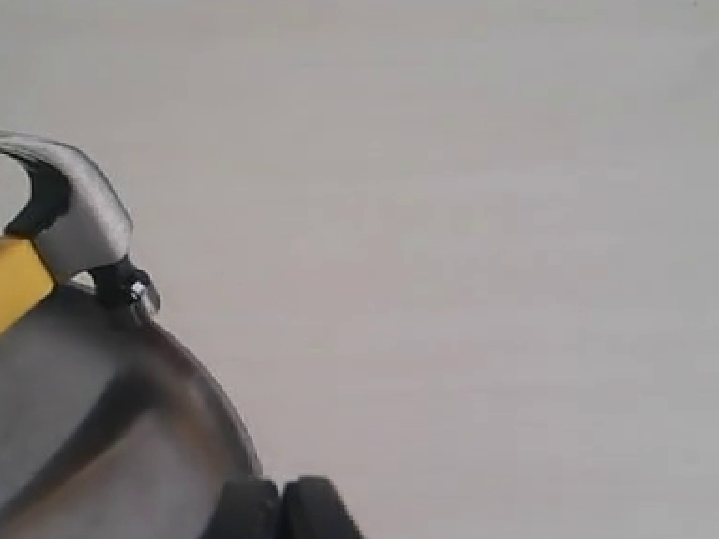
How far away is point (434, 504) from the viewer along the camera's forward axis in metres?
0.365

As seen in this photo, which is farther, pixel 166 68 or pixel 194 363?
pixel 166 68

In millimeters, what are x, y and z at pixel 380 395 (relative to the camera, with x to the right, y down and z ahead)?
(9, 54, 397)

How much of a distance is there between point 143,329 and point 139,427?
43mm

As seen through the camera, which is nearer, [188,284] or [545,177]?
[188,284]

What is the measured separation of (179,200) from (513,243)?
169 millimetres

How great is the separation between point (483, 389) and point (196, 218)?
0.164 meters

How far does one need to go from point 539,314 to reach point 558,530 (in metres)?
0.110

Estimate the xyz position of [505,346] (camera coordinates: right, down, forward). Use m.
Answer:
(0.065, 0.035, 0.424)

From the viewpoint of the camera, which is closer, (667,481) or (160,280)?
(667,481)

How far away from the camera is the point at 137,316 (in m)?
0.384

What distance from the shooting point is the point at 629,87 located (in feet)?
1.879

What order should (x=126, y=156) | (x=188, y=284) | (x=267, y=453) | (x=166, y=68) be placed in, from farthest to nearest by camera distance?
(x=166, y=68) → (x=126, y=156) → (x=188, y=284) → (x=267, y=453)

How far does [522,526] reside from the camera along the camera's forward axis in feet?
1.193

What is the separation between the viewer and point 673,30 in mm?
619

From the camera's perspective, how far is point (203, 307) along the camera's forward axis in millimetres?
418

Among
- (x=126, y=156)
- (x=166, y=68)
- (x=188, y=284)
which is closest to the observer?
(x=188, y=284)

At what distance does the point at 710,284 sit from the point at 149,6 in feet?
1.201

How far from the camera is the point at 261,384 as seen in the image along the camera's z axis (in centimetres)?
39.3

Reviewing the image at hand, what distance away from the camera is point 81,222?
287mm

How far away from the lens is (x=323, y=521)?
0.335 feet

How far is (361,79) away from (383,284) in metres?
0.163

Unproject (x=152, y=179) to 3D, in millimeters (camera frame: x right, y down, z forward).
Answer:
(-107, -47, 474)
